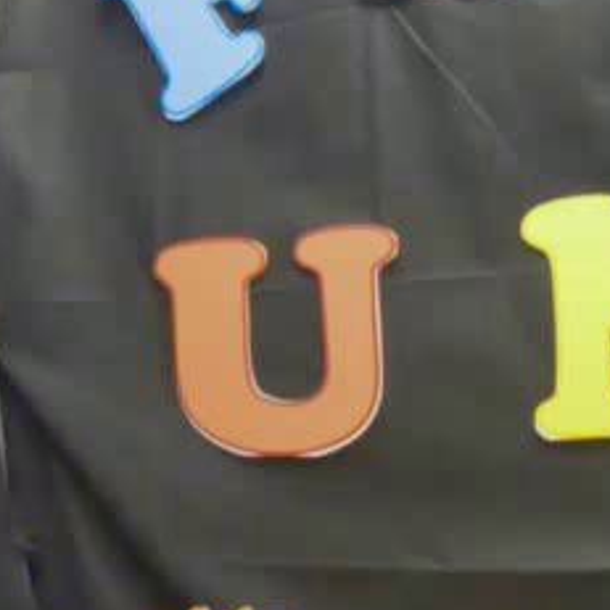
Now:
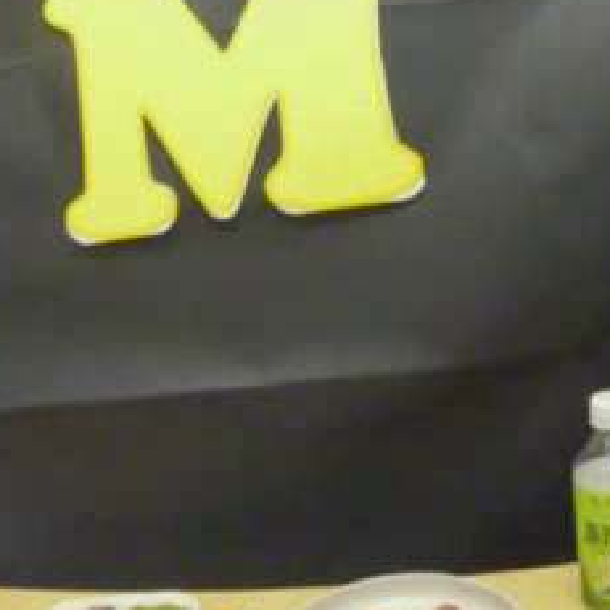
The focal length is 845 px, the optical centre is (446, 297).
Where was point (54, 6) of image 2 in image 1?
[530, 226]
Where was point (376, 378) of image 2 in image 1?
out of view
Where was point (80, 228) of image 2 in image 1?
[547, 426]
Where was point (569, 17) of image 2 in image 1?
out of view
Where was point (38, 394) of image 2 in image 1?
[486, 566]
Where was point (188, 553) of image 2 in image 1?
out of view
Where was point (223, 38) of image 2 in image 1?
out of view
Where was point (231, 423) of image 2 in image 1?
out of view
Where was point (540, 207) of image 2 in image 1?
out of view
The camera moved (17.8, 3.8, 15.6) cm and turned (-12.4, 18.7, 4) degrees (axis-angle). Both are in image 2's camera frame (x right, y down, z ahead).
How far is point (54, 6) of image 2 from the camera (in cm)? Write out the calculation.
Match in image 1: (530, 226)
Lens distortion: too large to triangulate
Estimated depth ≈ 76.1 cm
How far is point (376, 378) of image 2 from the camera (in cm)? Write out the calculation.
Match in image 1: out of view, so can't triangulate
Estimated depth ≈ 82.9 cm
